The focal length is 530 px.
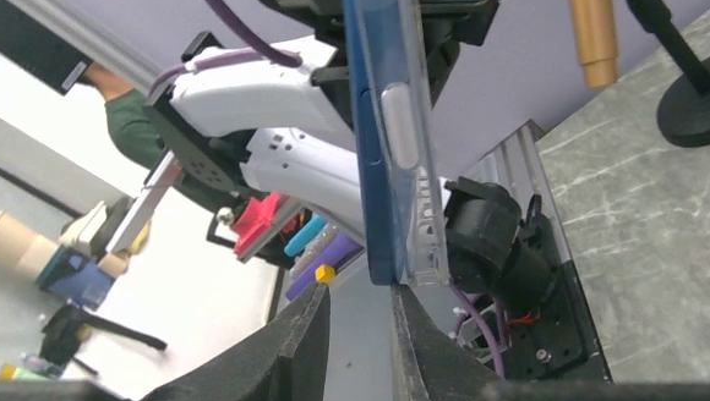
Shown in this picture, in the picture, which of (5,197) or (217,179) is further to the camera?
(5,197)

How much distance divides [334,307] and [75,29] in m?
0.543

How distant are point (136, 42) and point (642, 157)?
63.0 centimetres

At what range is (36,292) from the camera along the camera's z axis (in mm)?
2666

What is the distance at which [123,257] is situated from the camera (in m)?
2.785

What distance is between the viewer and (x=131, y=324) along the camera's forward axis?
2.609m

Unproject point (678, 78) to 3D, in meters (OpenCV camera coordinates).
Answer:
(0.333, -0.125, 0.534)

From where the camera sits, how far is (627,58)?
0.663 metres

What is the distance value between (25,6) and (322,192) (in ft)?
1.551

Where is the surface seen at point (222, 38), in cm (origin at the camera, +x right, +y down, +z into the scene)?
(-17.0, -20.8, 70.2)

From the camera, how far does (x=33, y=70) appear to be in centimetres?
83.0

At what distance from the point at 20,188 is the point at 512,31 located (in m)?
3.048

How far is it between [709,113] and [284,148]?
1.293ft

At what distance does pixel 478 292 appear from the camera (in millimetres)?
489

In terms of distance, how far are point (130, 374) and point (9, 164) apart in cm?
138.0

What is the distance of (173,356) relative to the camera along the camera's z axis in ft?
8.653

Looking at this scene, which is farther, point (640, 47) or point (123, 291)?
point (123, 291)

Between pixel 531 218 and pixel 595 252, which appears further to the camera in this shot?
pixel 531 218

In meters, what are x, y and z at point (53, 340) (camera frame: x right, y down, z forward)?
(-1.348, 0.629, 2.392)

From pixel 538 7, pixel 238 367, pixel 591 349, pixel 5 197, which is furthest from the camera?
pixel 5 197

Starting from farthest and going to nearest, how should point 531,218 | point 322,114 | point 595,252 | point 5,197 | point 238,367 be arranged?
1. point 5,197
2. point 531,218
3. point 595,252
4. point 322,114
5. point 238,367

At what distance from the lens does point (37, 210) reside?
9.658 feet

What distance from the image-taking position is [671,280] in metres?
0.428
